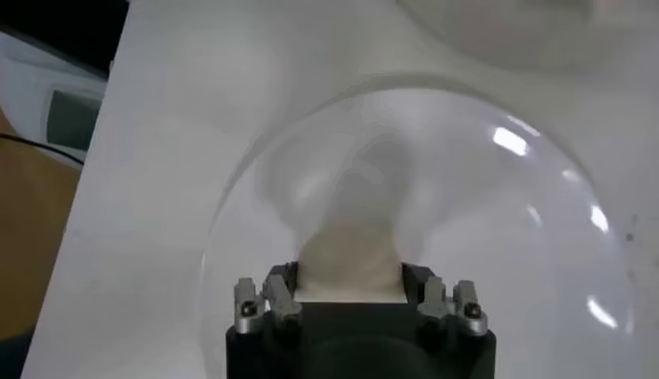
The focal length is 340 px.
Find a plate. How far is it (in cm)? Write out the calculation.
Location: (413, 162)
Edge pixels: (211, 232), (615, 233)
Size in the image = sqrt((615 - 211)^2 + (233 - 232)^2) = 404 px
Physical size: about 30.8 cm
Distance = focal length * physical size / size in the image = 340 * 30.8 / 404 = 25.9 cm
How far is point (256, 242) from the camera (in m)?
0.256
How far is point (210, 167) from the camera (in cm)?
26.9
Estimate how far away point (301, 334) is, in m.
0.143
